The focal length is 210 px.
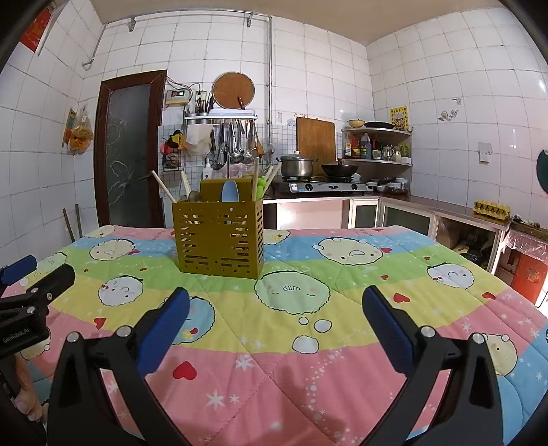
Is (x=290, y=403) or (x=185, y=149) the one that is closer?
(x=290, y=403)

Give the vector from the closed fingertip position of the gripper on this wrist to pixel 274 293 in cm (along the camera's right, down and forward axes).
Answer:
(-0.1, 6.2, 16.8)

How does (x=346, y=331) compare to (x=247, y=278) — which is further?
(x=247, y=278)

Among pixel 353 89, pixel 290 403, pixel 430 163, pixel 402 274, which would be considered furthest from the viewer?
pixel 353 89

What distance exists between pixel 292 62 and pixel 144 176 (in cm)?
173.3

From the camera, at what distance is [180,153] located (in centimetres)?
149.9

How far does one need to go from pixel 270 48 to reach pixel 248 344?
7.340 feet

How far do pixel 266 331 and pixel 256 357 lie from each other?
42 mm

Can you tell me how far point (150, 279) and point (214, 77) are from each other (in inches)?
70.39

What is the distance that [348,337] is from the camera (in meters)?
0.201

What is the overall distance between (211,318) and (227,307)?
0.097 feet

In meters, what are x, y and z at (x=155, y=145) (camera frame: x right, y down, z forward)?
(-0.968, -0.641, 1.425)

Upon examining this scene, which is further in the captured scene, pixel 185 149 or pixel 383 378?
pixel 185 149

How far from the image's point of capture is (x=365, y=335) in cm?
20.1

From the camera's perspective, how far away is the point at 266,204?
53.44 inches

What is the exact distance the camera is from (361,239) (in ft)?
1.627

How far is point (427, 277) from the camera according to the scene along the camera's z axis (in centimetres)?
28.7

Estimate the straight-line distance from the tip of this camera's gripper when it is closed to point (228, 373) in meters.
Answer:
0.116

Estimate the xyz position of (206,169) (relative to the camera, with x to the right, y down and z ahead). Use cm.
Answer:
(-54.4, -43.9, 156.9)

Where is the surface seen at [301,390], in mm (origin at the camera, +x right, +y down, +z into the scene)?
(23, 143, 141)

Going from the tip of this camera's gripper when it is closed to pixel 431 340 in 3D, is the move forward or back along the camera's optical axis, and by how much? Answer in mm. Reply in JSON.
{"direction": "back", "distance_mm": 75}

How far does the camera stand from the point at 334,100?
1.878 metres

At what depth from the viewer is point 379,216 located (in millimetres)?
1600

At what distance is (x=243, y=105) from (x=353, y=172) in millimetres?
1086

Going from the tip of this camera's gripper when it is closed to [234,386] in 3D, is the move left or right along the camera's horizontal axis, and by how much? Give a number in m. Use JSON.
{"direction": "left", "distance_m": 0.037}

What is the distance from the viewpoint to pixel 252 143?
1640mm

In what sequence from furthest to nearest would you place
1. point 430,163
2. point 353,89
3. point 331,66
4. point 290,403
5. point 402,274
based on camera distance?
1. point 353,89
2. point 331,66
3. point 430,163
4. point 402,274
5. point 290,403
